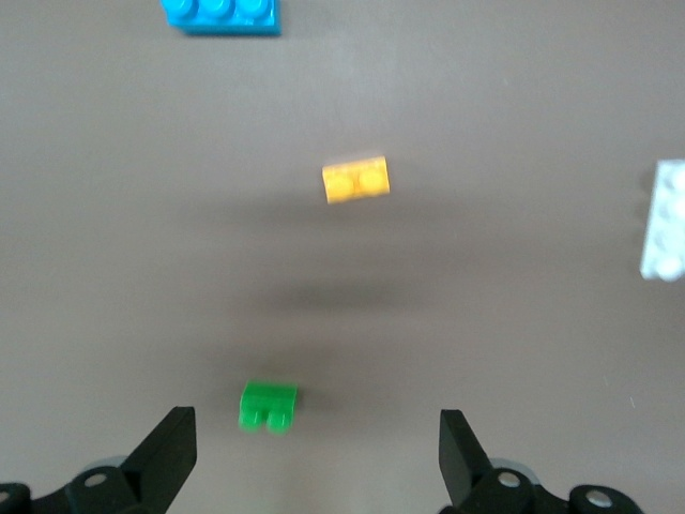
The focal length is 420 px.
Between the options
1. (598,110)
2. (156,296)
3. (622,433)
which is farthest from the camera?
(622,433)

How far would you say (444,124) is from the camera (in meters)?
0.422

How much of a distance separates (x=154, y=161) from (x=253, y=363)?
254 mm

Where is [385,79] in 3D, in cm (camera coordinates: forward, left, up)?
(40.7, -3.9, 17.9)

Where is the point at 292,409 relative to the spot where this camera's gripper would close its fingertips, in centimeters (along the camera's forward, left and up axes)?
(31.3, 5.1, -10.8)

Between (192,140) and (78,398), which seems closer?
(192,140)

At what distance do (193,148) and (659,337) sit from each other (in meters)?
0.582

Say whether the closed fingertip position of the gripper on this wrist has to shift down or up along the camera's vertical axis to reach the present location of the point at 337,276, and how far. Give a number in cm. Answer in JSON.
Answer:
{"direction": "up", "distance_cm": 4.5}

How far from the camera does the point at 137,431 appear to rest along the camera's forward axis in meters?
0.530

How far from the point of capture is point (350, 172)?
1.386 feet

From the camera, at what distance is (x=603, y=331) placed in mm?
496

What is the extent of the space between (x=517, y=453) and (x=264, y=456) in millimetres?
336

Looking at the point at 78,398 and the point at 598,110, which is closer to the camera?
the point at 598,110

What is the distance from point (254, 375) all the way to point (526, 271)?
0.344m

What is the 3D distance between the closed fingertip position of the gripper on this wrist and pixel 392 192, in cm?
31.6

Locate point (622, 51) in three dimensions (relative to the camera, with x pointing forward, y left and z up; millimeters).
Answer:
(399, -269, 204)

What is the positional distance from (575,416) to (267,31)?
1.883 feet

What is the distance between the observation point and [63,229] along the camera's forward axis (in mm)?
448

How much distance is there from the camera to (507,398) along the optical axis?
0.522 meters

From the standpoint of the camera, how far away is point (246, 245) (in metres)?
0.457

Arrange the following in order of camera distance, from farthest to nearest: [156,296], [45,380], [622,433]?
1. [622,433]
2. [45,380]
3. [156,296]

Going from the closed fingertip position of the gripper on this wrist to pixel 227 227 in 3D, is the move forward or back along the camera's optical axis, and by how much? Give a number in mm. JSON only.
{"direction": "forward", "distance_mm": 286}

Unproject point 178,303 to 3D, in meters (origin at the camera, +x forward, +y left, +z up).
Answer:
(0.475, 0.193, -0.048)

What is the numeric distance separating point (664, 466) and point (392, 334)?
42.9 centimetres

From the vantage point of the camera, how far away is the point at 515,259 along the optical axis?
0.468 m

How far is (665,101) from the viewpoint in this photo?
1.369ft
